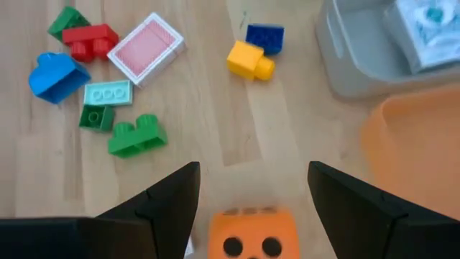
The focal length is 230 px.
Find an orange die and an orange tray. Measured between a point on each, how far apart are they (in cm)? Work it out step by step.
Orange die: at (253, 233), depth: about 19.5 cm
Orange tray: at (411, 128), depth: about 27.9 cm
Offset in the image plane: about 22.0 cm
Depth offset = 27.9 - 19.5 = 8.4 cm
Total distance = sqrt(offset in the image plane^2 + depth offset^2) = sqrt(22.0^2 + 8.4^2) = 23.5 cm
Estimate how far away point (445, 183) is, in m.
0.261
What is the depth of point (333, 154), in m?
0.281
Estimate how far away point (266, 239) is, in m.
0.193
